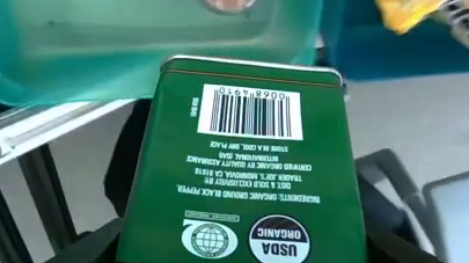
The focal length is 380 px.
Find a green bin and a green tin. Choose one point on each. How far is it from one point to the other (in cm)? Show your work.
Green bin: pixel (130, 58), depth ≈ 25.0 cm
Green tin: pixel (244, 204), depth ≈ 8.7 cm
Gap in the image plane ≈ 9.7 cm
Depth gap = 25.0 - 8.7 = 16.3 cm
Distance = √(gap in the image plane² + depth gap²) = √(9.7² + 16.3²) = 19.0 cm
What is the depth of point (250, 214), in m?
0.086
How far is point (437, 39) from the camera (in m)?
0.235
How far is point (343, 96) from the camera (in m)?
0.108
